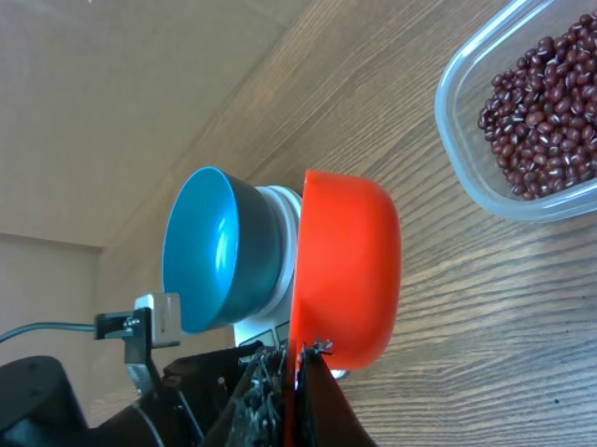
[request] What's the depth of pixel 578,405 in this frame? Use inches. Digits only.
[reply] 9.0
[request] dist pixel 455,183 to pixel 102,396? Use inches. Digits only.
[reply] 34.9
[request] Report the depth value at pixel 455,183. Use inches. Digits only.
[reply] 12.2
